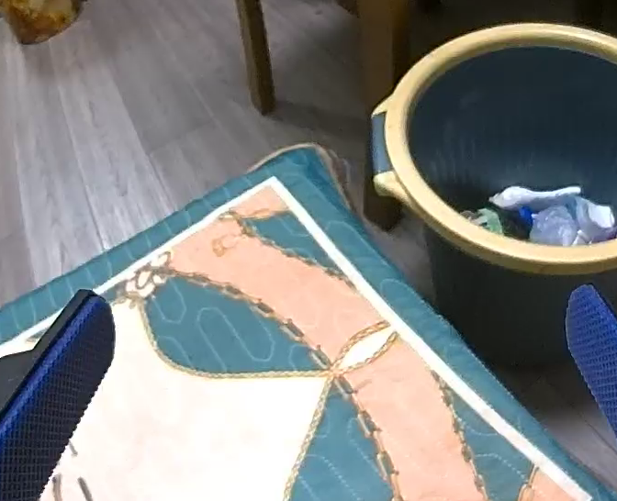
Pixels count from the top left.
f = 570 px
**Question:** Say how much deeper the point at (183, 337) sits than the point at (449, 395).
**Answer:** Approx. 2.6 in

**Question:** what's the real distance the patterned teal cushion at (252, 447) to the point at (392, 496)
**Answer:** Approx. 3.5 in

**Question:** What's the length of the vector from the point at (513, 445) to the point at (449, 395)?
**Answer:** Approx. 2.0 in

